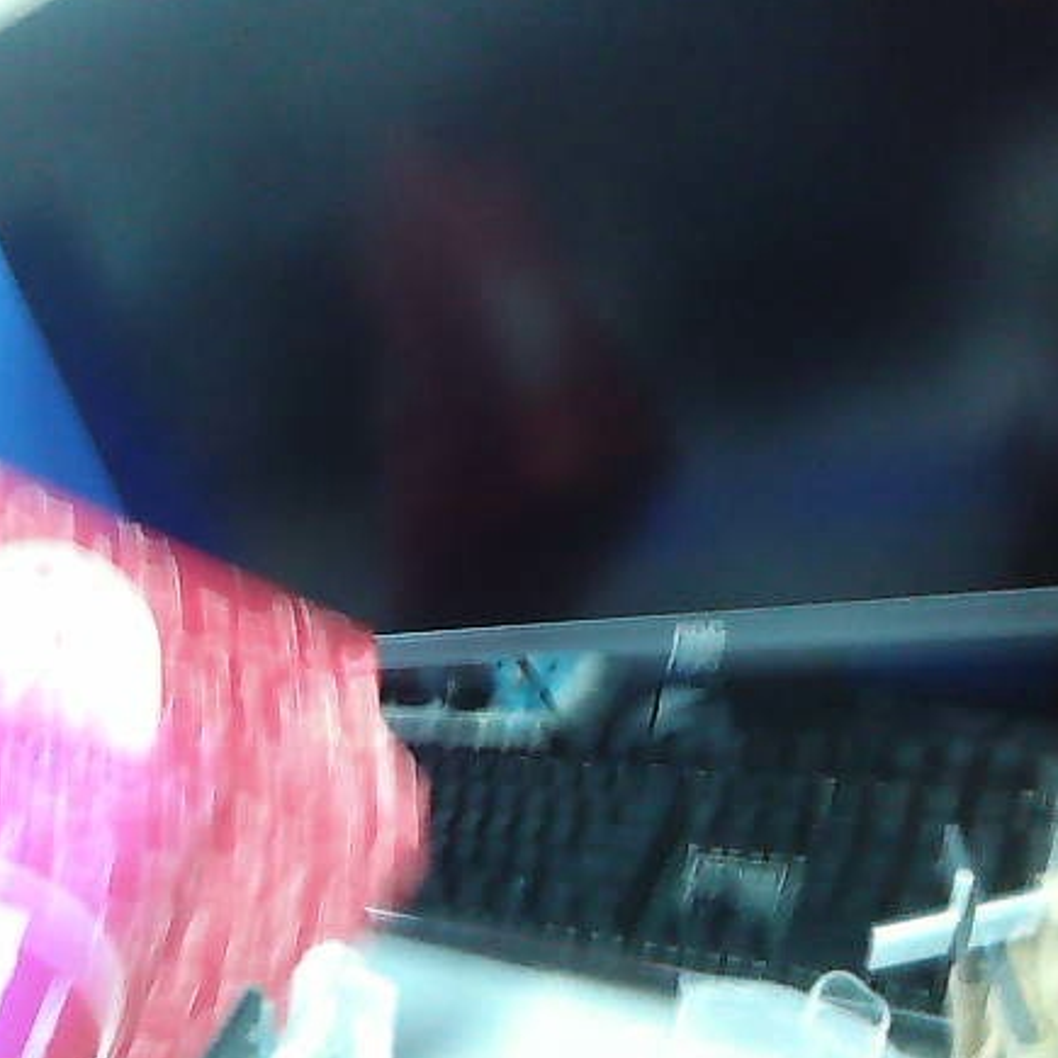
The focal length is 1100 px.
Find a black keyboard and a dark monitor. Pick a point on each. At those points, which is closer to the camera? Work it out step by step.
Black keyboard: at (740, 850), depth ≈ 50.5 cm
Dark monitor: at (497, 305), depth ≈ 44.8 cm
Comparison: 44.8 < 50.5
Answer: dark monitor
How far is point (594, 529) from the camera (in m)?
0.481
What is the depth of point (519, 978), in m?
0.526
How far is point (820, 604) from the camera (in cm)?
44.8
